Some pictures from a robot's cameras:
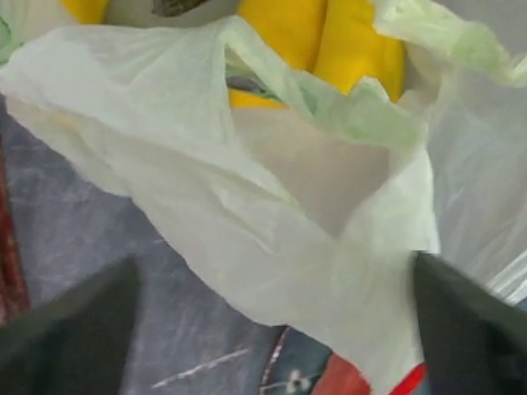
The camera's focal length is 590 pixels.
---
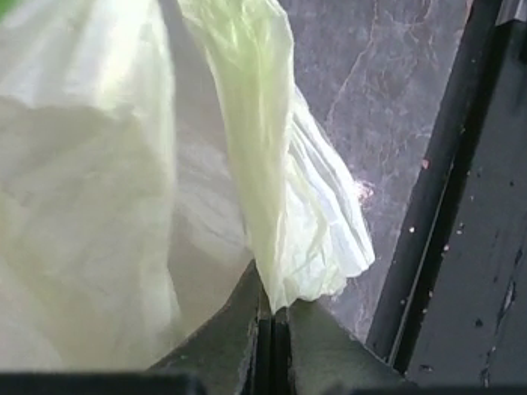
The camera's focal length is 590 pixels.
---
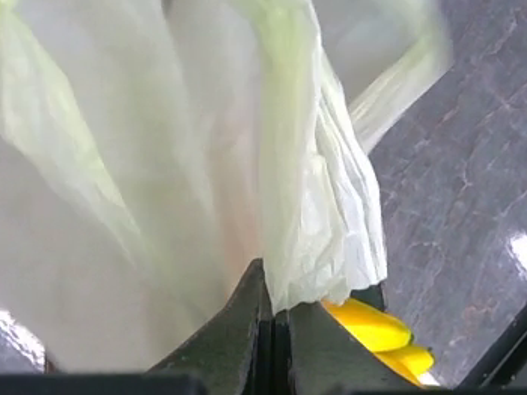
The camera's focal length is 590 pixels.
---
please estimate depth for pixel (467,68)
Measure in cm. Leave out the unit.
43.3
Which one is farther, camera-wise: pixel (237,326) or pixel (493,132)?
pixel (493,132)
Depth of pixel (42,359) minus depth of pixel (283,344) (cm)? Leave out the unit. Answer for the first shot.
-25.9
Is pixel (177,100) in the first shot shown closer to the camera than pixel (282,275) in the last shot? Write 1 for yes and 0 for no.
0
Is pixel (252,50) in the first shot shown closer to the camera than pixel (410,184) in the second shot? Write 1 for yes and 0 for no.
1
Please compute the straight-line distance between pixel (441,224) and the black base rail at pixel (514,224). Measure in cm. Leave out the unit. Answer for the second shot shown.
5.9
